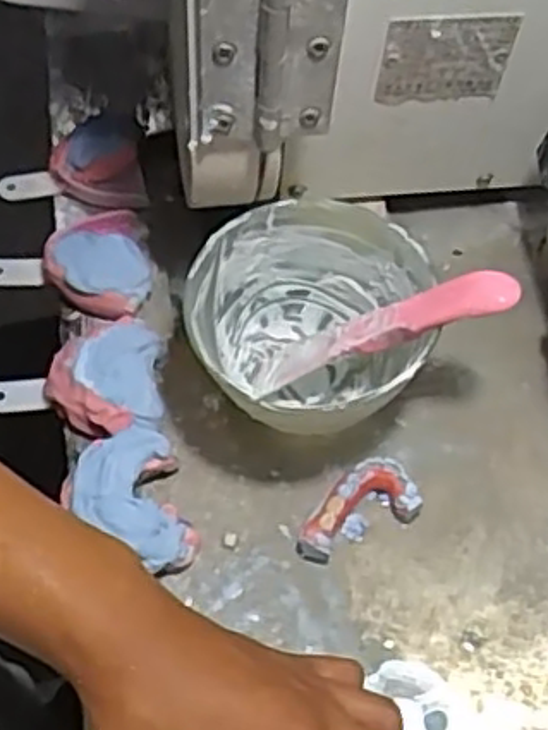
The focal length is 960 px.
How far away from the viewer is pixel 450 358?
0.57 meters

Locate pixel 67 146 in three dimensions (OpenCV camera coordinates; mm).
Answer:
(-133, -141, 622)

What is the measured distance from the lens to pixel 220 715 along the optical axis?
0.38 meters

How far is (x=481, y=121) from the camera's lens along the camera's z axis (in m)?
0.54

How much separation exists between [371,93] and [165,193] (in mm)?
176

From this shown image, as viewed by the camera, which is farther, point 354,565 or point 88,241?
point 88,241

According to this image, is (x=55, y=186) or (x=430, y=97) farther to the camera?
(x=55, y=186)

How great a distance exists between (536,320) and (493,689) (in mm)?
219

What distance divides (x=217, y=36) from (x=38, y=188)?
0.26 m

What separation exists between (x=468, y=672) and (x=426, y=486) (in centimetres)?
9.9

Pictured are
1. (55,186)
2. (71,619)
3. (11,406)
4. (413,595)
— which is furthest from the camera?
(55,186)

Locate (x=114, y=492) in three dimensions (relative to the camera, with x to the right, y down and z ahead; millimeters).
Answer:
(-83, 66, 506)

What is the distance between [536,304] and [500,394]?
0.07 m

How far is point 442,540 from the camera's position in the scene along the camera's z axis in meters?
0.52

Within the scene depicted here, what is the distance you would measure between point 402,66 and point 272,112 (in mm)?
97

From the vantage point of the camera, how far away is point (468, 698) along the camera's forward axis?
1.559 ft

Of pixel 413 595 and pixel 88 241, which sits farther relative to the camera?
pixel 88 241

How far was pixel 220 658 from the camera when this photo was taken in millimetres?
399

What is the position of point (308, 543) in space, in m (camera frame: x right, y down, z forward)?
(0.018, 0.093, 0.506)

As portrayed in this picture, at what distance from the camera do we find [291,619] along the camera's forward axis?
1.634ft

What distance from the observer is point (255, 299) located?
55.0cm

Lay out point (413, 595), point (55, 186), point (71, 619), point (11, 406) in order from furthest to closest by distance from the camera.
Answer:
point (55, 186) → point (11, 406) → point (413, 595) → point (71, 619)

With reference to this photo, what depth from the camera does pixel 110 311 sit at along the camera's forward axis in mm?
578
